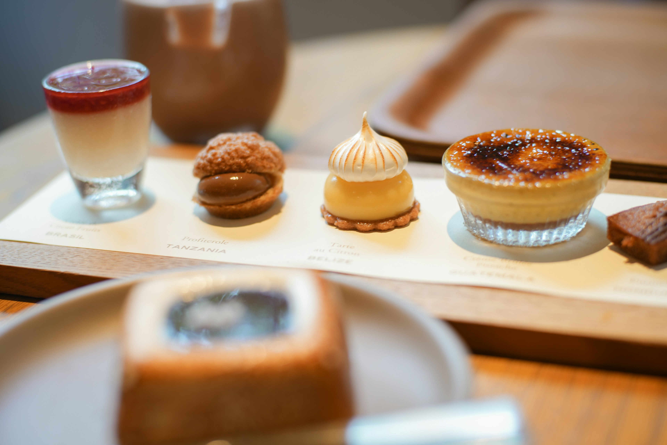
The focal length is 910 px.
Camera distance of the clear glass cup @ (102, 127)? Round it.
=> 38 centimetres.
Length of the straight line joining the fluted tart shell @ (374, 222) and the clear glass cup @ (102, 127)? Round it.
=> 12 centimetres
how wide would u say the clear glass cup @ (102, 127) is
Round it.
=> Probably around 4 centimetres.
